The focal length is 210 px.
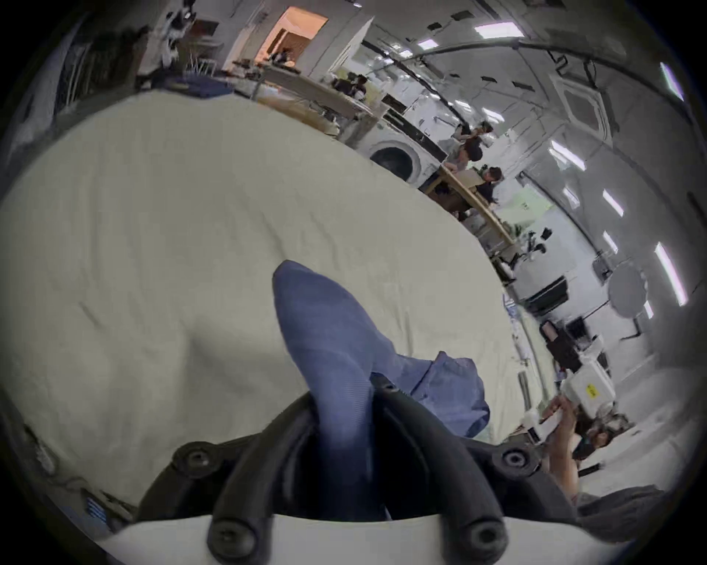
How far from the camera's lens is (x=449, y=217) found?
3.660ft

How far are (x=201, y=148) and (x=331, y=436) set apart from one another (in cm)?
50.0

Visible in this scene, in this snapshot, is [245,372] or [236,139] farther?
[236,139]

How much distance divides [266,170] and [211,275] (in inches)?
10.98

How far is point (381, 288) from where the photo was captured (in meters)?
0.367

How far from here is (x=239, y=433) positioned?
141mm

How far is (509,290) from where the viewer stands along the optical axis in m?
3.902

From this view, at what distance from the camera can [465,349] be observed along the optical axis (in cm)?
42.5

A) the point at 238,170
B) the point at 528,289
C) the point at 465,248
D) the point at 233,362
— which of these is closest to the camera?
the point at 233,362

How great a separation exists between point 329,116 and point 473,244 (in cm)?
211.5

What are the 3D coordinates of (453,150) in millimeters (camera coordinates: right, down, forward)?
(1074, -1439, 1812)

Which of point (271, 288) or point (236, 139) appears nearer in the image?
point (271, 288)

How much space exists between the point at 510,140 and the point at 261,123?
748.5cm

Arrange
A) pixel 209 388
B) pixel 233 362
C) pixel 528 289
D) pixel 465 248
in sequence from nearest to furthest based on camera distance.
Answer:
pixel 209 388, pixel 233 362, pixel 465 248, pixel 528 289

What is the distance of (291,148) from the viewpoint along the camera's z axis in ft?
1.630

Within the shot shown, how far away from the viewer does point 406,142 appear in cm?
119.7

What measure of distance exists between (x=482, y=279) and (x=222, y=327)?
96.9 cm

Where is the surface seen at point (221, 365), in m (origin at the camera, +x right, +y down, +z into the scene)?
(-0.129, 0.080, 0.168)

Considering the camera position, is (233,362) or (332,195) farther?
(332,195)

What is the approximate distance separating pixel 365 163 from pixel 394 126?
63.9cm

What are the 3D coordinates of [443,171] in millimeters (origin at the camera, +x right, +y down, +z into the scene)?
(704, -878, 1411)

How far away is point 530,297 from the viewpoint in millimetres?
3881

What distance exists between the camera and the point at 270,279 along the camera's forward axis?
0.251 metres
